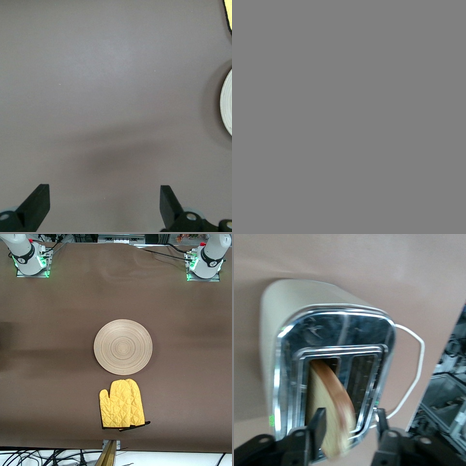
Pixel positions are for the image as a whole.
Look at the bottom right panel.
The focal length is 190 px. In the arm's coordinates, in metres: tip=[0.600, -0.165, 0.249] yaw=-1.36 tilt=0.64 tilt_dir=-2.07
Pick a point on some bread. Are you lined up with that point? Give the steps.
Bread: at (332, 403)
Spot straight below the gripper: (340, 399)
Gap right in the image ≈ -0.007 m
Gap up in the image ≈ -0.001 m
Image right, in the arm's axes = (cos(yaw), sin(yaw)) = (cos(-1.36), sin(-1.36)) = (0.209, -0.978)
Image up, in the arm's axes = (-sin(yaw), cos(yaw)) = (0.978, 0.209)
Move = gap right × image right + gap up × image up = -0.007 × (0.209, -0.978) + (-0.001) × (0.978, 0.209) = (-0.002, 0.007) m
Goal = tip + move = (0.600, -0.165) + (-0.002, 0.007) = (0.598, -0.158) m
Length of the move = √((-0.002)² + 0.007²) = 0.007 m
Lined up (within 0.02 m)? 0.007 < 0.02, so yes
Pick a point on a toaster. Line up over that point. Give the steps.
Toaster: at (282, 316)
Spot straight below the gripper: (340, 399)
Gap right in the image ≈ -0.028 m
Gap up in the image ≈ 0.071 m
Image right, in the arm's axes = (cos(yaw), sin(yaw)) = (cos(-1.36), sin(-1.36)) = (0.209, -0.978)
Image up, in the arm's axes = (-sin(yaw), cos(yaw)) = (0.978, 0.209)
Move = gap right × image right + gap up × image up = -0.028 × (0.209, -0.978) + 0.071 × (0.978, 0.209) = (0.064, 0.042) m
Goal = tip + move = (0.600, -0.165) + (0.064, 0.042) = (0.664, -0.123) m
Length of the move = √(0.064² + 0.042²) = 0.077 m
Already lined up (within 0.02 m)? 0.077 ≥ 0.02, so no
